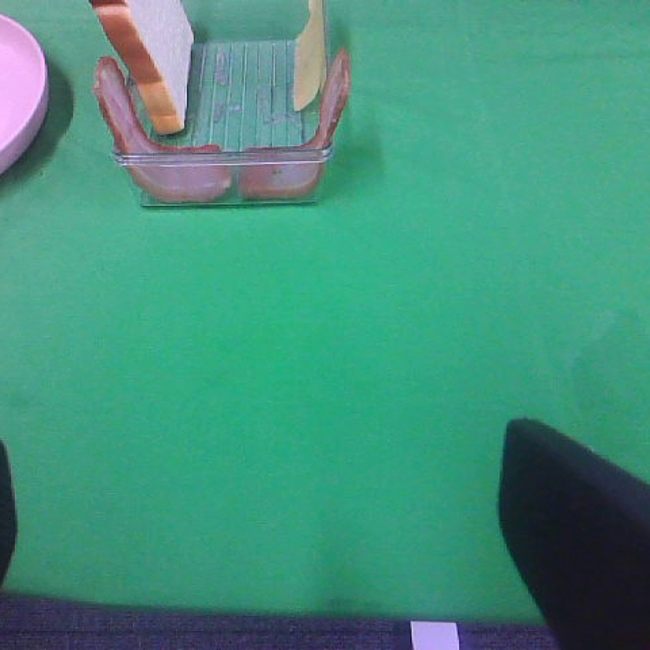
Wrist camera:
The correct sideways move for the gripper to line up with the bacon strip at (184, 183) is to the left.
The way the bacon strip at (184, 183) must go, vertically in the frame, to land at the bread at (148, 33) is up.
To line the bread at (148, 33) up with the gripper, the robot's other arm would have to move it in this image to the right.
